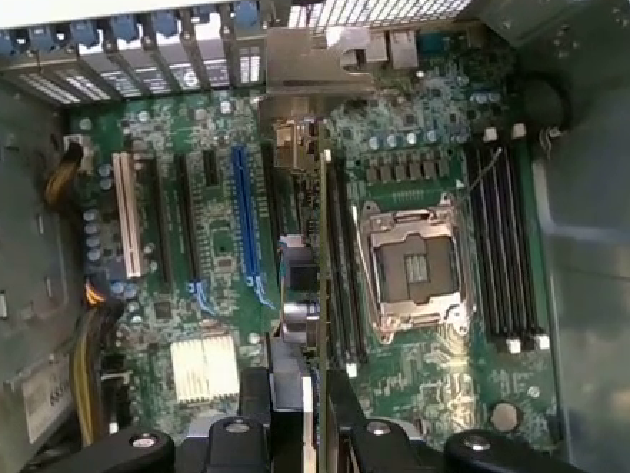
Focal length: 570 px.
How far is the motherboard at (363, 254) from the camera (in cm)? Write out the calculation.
Actual size: about 31.4 cm
Edge pixels: (94, 285), (537, 235)
Size in the image = sqrt((537 - 94)^2 + (285 - 235)^2) = 446 px
Distance = focal length * actual size / size in the image = 570 * 31.4 / 446 = 40.1 cm
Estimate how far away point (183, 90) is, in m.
0.39
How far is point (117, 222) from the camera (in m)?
0.40
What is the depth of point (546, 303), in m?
0.40
